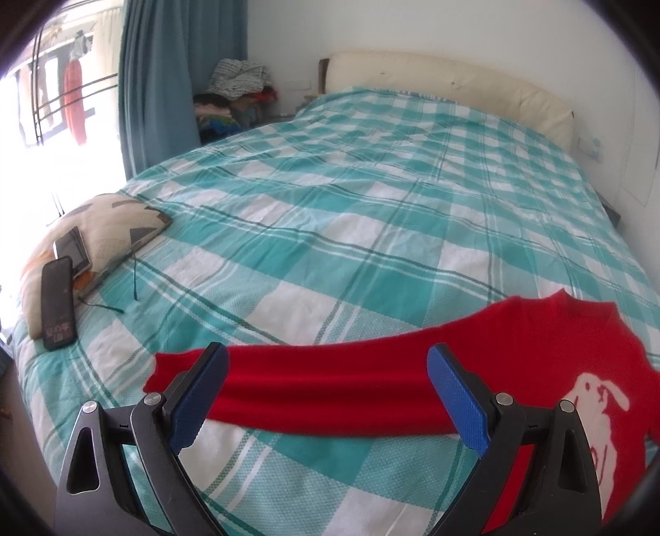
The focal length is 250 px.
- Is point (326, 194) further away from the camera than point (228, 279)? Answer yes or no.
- Yes
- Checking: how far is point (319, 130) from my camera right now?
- 100.4 centimeters
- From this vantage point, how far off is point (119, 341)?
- 22.7 centimeters
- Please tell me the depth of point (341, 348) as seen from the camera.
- 23.4 centimeters
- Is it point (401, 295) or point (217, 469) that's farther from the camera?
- Point (401, 295)
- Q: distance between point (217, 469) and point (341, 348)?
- 16.1 centimeters
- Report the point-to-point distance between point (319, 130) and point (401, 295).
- 98.5 centimeters
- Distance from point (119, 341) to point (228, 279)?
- 17.0 centimeters
